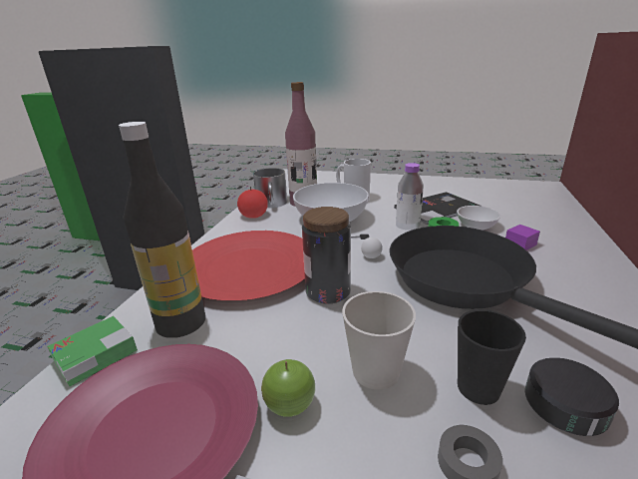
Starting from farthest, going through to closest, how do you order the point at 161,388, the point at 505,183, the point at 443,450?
the point at 505,183, the point at 161,388, the point at 443,450

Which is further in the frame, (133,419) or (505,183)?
(505,183)

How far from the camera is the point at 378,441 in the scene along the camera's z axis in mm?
410

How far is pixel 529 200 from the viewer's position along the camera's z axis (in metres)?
1.001

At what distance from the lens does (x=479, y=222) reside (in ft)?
2.685

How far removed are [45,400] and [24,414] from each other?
23 millimetres

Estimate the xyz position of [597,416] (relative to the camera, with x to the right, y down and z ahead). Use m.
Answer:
(0.283, 0.180, 0.391)

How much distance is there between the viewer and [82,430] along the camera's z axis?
1.393 feet

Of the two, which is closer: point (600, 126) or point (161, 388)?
point (161, 388)

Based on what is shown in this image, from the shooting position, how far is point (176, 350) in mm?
516

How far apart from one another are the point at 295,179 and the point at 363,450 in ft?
2.285

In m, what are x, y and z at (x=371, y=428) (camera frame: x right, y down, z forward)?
(0.058, 0.208, 0.424)

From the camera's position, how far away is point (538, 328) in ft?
1.833

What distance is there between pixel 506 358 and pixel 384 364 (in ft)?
0.425

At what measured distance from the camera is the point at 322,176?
1.244 meters

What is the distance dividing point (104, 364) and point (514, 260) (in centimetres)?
67.2

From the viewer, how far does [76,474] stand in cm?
38.1
